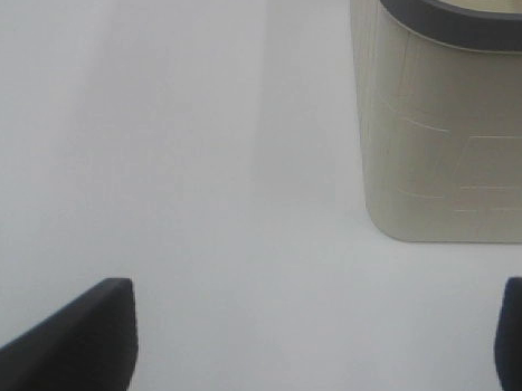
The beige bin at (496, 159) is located 23.6 centimetres from the end effector's fingertips.
